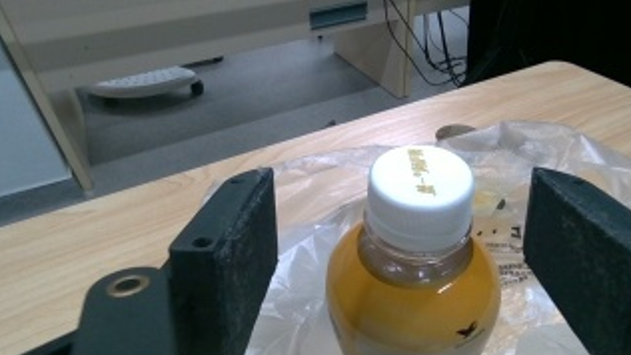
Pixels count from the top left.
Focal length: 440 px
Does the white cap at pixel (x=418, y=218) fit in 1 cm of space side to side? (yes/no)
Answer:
No
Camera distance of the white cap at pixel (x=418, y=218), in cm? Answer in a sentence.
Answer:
It's about 11.3 cm away.
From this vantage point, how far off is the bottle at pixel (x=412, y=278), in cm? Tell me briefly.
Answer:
12.6 cm or so.
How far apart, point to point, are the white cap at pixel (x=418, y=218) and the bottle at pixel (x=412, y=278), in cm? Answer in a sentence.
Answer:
I get 2.3 cm.
